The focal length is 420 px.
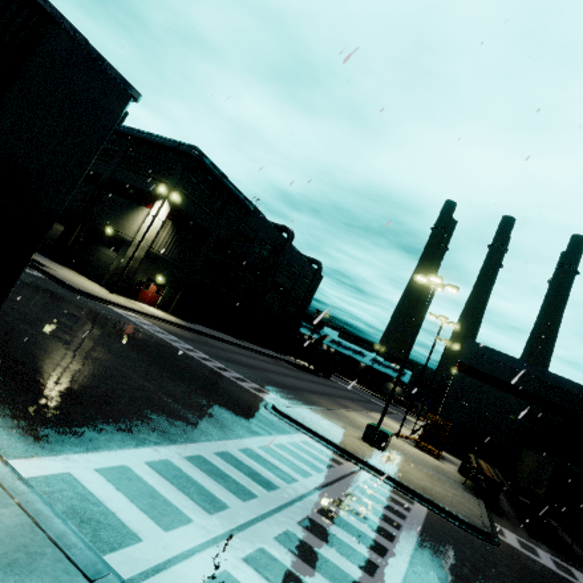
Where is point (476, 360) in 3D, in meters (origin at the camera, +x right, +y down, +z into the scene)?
(18.42, 6.72, 43.05)

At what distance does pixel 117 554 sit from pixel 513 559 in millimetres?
15851

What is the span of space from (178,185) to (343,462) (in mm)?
28435

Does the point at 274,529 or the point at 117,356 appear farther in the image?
the point at 117,356

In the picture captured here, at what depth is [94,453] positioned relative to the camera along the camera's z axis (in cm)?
879

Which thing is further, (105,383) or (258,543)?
(105,383)

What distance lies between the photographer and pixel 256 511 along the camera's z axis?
32.3 ft

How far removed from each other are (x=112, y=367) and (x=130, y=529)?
9.22 m

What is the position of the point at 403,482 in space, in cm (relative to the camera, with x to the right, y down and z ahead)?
(468, 789, 1874)

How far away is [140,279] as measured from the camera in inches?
1530

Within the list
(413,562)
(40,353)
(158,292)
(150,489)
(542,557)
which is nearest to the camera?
(150,489)

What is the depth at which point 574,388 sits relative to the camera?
3938cm

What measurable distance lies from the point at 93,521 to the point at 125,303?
1144 inches

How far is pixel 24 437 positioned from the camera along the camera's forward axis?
8.08 meters

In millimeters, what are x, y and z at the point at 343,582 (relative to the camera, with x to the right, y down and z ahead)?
(991, 5444, 8722)

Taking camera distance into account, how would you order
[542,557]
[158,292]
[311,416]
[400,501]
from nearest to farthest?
[400,501] → [542,557] → [311,416] → [158,292]

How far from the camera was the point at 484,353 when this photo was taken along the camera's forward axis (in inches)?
1681

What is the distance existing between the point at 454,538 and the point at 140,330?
19386 mm

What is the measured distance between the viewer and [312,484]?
1365 cm

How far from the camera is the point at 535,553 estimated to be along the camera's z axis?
19.5 meters

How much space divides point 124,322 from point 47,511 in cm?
2168

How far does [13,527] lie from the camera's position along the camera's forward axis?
5446 millimetres
